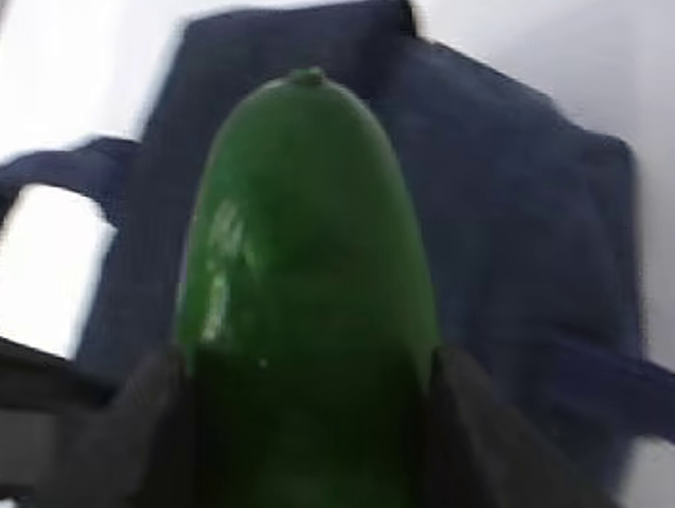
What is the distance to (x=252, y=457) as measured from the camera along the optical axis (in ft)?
0.375

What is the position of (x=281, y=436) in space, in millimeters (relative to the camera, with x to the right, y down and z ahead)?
(-7, 22, 114)

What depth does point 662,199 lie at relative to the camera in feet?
1.147

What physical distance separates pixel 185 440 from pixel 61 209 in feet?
1.819

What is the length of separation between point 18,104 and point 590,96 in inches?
18.09

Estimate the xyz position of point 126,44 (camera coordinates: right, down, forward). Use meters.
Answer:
(-0.137, -0.135, 0.599)

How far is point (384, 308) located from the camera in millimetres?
119

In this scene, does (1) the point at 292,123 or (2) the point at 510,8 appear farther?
(2) the point at 510,8

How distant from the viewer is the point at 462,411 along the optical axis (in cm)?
9.9

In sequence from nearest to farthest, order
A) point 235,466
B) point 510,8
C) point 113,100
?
point 235,466, point 510,8, point 113,100

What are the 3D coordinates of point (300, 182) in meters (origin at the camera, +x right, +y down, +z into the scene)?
(-0.005, -0.009, 0.119)

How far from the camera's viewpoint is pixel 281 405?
114mm

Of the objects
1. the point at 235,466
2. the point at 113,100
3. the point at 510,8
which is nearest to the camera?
the point at 235,466

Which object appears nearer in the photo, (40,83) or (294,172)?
(294,172)

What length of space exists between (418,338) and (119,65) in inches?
20.52

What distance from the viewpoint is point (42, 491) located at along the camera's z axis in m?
0.084

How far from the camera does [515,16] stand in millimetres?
402

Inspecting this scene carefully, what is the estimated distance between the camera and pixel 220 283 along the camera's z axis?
0.119 m

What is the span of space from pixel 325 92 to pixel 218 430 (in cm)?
4.7

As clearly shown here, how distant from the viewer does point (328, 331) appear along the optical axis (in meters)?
0.116

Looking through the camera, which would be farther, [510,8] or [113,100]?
[113,100]

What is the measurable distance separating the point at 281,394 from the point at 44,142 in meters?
0.582

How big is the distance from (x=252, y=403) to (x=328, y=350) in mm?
11
